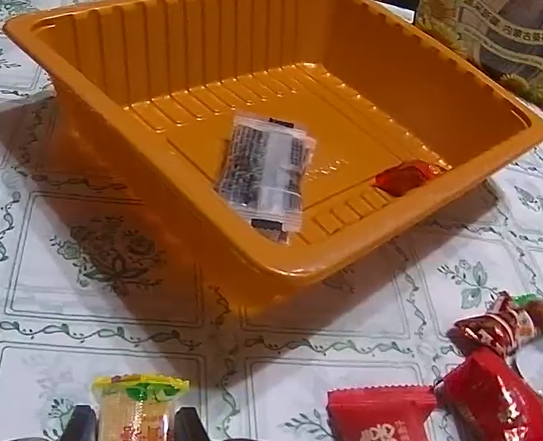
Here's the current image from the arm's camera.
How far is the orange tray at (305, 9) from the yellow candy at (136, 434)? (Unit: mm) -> Best guess: 347mm.
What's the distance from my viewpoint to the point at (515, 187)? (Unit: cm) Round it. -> Depth: 38cm.
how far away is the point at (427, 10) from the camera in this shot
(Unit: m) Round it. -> That's 0.51m.
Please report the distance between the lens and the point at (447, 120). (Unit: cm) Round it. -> Maybe 37cm.
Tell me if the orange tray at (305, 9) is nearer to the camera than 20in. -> yep
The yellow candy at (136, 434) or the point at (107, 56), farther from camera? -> The point at (107, 56) is further.
